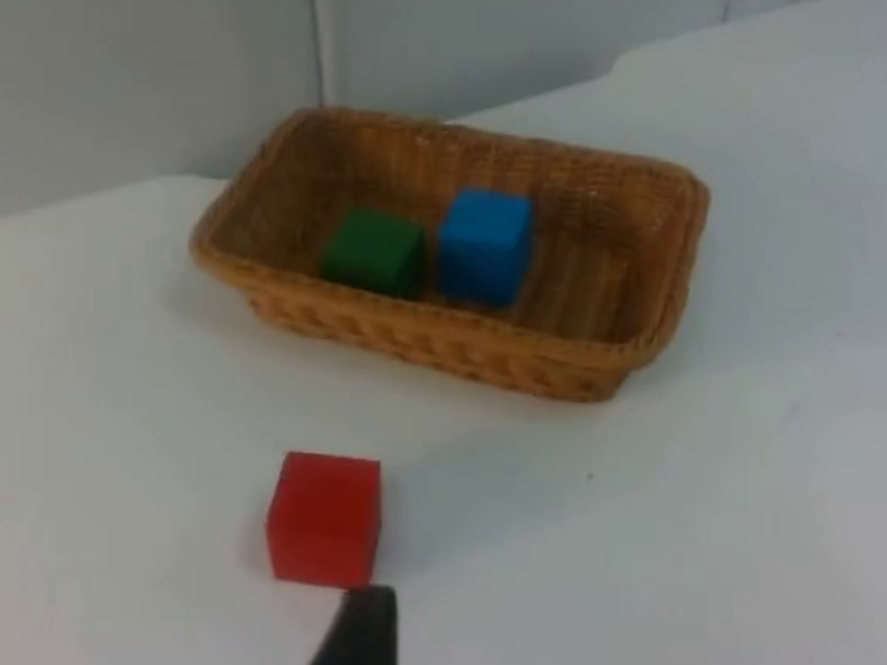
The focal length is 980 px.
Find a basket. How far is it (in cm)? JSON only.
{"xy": [422, 341], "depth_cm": 58.3}
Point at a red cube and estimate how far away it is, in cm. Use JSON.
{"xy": [325, 517], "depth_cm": 47.3}
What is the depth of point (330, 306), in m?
0.567
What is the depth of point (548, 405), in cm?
58.8
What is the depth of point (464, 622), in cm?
48.8
